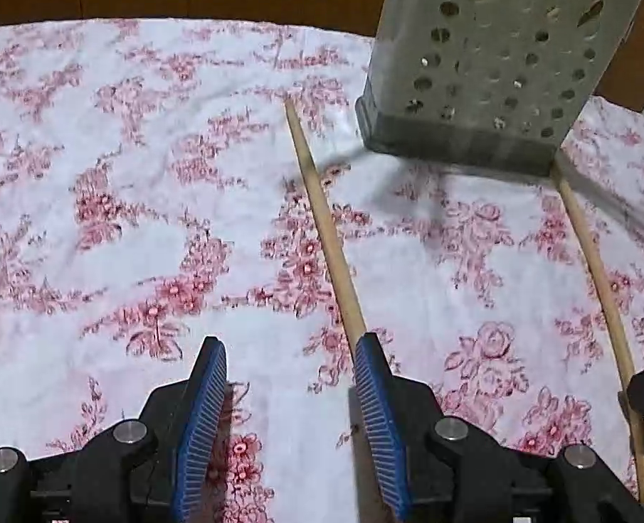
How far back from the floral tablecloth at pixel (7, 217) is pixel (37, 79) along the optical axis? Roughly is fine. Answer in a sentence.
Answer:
Along the depth axis, pixel (37, 79) lies beyond the floral tablecloth at pixel (7, 217) by 3 inches.
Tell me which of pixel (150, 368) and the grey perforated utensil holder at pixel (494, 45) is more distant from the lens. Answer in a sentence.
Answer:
When pixel (150, 368) and the grey perforated utensil holder at pixel (494, 45) are compared by camera distance, the farther is the grey perforated utensil holder at pixel (494, 45).
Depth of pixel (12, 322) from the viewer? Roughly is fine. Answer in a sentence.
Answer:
The z-distance from the camera to pixel (12, 322) is 5 inches.
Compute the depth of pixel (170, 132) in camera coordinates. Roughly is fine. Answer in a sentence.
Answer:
By my estimate, pixel (170, 132) is 9 inches from the camera.
